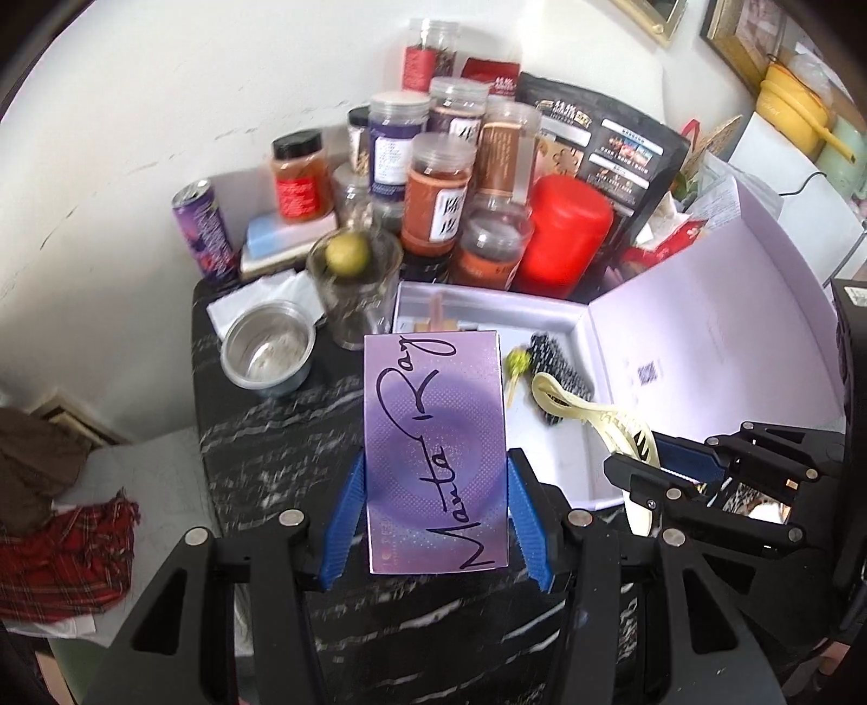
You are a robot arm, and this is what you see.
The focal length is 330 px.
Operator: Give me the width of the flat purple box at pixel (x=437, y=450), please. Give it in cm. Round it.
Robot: roughly 5 cm
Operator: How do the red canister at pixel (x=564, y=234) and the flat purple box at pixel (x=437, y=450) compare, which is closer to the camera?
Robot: The flat purple box is closer to the camera.
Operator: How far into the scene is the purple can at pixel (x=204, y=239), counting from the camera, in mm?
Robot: Close to 316 mm.
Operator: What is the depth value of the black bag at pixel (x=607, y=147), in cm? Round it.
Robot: Close to 32 cm.
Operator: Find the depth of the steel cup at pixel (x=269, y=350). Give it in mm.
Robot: About 343 mm.
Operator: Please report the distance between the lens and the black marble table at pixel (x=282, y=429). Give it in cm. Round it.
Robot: Estimated at 31 cm.
